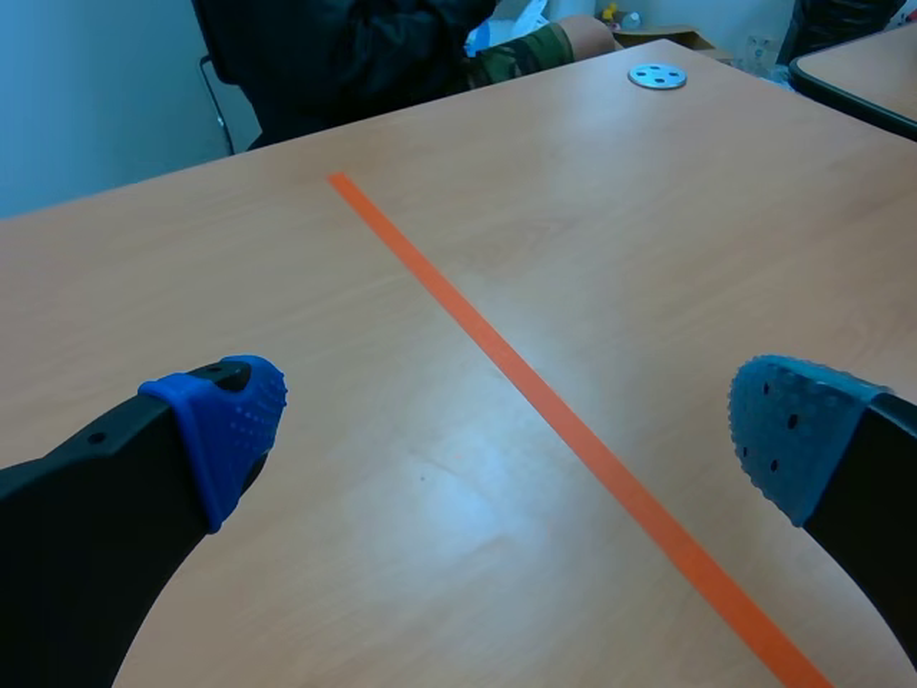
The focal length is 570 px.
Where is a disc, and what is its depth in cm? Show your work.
Pixel: (656, 76)
Opposite edges: (628, 76), (685, 76)
Size in the image = 685 - 628 = 57 px
True size ≈ 7.1 cm
Depth = focal length × true size / size in the image = 570 × 7.1 / 57 = 71.0 cm
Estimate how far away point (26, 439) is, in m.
0.356
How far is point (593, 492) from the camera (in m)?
0.334
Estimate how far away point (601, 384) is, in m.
0.384
